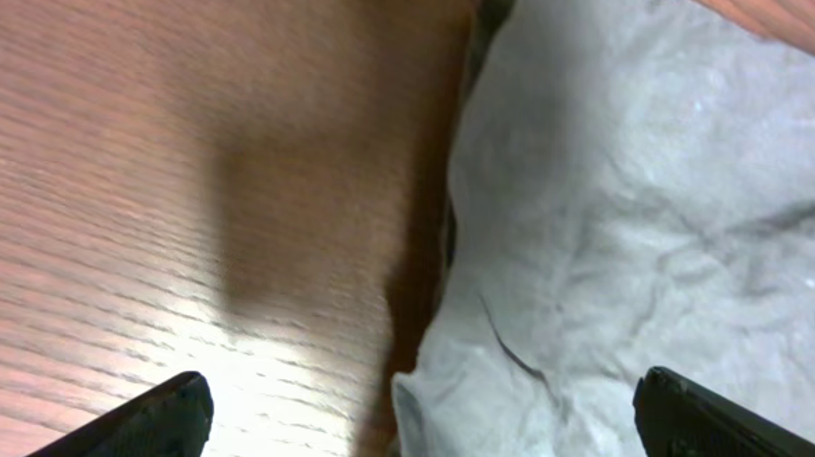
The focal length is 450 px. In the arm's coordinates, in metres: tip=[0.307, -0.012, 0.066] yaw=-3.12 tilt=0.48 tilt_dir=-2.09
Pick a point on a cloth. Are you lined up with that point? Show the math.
Cloth: at (658, 165)
Going straight down, the gripper lands at: (367, 312)
Error right in the image ≈ 0.128 m
Error up in the image ≈ 0.059 m
Image right, in the arm's axes = (cos(yaw), sin(yaw)) = (cos(-3.12), sin(-3.12)) = (-1.000, -0.022)
Image up, in the arm's axes = (-sin(yaw), cos(yaw)) = (0.022, -1.000)
Move = error right × image right + error up × image up = 0.128 × (-1.000, -0.022) + 0.059 × (0.022, -1.000) = (-0.127, -0.062) m
New position = tip + move = (0.307, -0.012) + (-0.127, -0.062) = (0.180, -0.074) m
Length of the move = √((-0.127)² + (-0.062)²) = 0.141 m
Lined up (within 0.02 m)? 0.141 ≥ 0.02, so no
